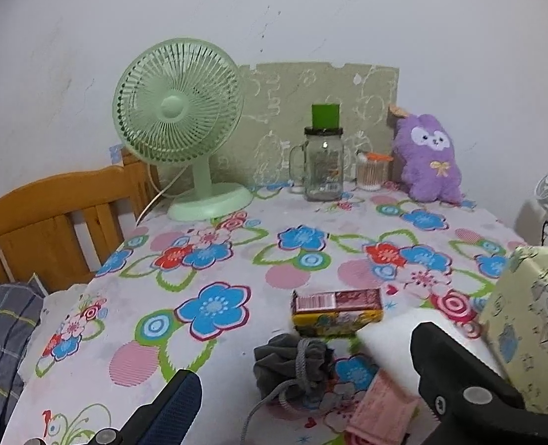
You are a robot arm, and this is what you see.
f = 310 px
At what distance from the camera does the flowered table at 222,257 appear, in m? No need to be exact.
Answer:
about 0.42 meters
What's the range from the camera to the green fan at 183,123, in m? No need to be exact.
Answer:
about 0.45 meters
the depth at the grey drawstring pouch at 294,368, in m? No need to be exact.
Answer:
about 0.20 meters
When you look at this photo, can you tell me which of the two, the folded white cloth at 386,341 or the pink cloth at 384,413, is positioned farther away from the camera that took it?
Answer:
the folded white cloth
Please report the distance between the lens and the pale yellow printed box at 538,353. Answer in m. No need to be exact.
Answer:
about 0.14 meters
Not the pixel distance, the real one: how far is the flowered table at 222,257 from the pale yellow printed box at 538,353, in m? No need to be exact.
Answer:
about 0.38 meters
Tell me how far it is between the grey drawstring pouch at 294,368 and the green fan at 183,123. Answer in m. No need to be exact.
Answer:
about 0.39 meters
